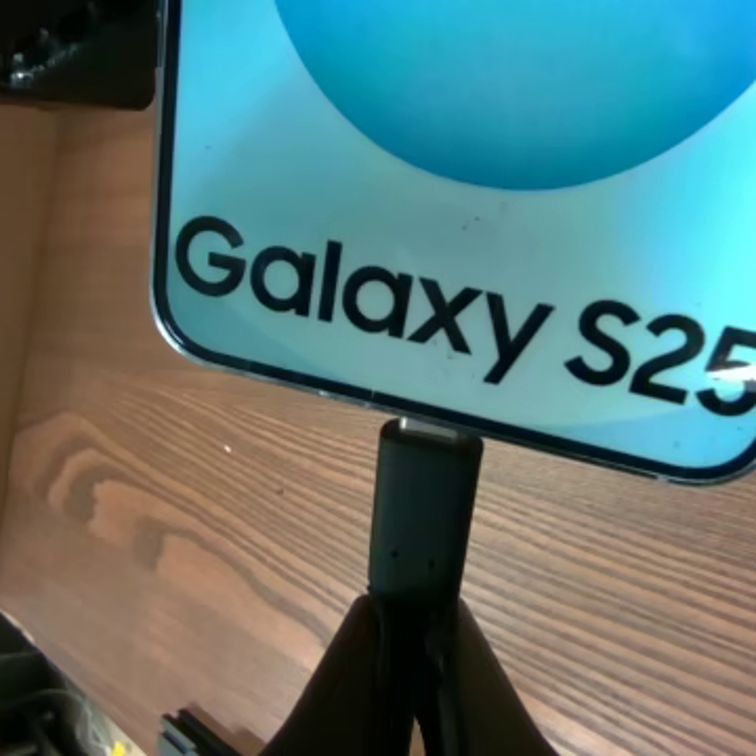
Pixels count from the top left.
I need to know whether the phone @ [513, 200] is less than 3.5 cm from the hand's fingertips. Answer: No.
